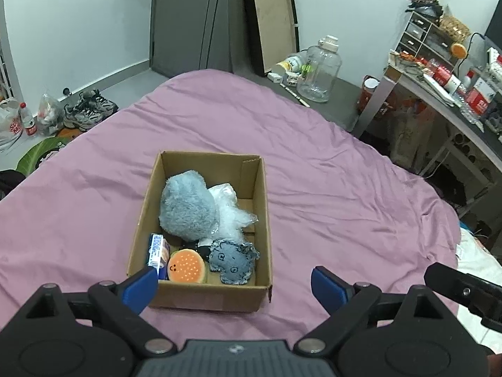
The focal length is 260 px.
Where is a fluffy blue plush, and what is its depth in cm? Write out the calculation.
Location: (188, 216)
Opposite edges: (176, 174), (195, 240)
Apparent span = √((195 - 176)² + (240 - 174)²) = 69 px
Physical span ≈ 9.2 cm
Distance from the camera = focal length · physical span / apparent span = 260 · 9.2 / 69 = 34.7 cm
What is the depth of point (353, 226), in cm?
44.6
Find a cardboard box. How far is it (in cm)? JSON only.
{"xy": [244, 171], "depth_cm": 38.5}
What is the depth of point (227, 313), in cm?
32.1
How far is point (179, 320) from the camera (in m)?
0.310
